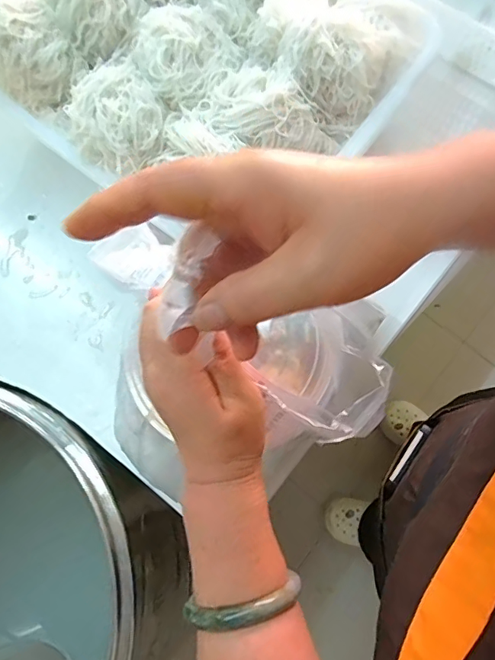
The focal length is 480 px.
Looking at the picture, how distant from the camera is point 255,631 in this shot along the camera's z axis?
0.891 ft

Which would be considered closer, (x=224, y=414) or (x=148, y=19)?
(x=224, y=414)

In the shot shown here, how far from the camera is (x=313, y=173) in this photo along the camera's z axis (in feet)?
0.587

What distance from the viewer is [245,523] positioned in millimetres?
288

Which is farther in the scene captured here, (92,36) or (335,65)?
(92,36)

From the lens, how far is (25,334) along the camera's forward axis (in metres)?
0.674

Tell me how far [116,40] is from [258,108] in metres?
0.203

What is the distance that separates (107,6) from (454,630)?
0.632 meters

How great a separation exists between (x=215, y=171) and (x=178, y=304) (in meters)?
0.067

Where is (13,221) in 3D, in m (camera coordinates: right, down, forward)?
(-0.308, -0.146, 0.714)

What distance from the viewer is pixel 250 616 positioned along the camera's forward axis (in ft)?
0.901

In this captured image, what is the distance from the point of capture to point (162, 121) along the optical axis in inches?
20.42

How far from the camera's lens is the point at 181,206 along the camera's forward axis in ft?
0.641

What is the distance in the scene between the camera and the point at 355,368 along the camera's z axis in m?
0.519

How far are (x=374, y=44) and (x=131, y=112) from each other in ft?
0.845

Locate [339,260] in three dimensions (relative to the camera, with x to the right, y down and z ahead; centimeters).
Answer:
(3.6, -2.6, 17.8)

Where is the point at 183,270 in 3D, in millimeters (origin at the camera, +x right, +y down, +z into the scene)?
(-26, -26, 221)

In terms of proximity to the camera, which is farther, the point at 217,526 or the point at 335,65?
the point at 335,65

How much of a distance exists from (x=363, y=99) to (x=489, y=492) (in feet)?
1.425

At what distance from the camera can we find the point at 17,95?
1.941 feet

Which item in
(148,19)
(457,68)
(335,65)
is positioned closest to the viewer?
(335,65)

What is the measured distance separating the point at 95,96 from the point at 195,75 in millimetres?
103

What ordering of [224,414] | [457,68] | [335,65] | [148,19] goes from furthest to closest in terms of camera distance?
[457,68], [148,19], [335,65], [224,414]
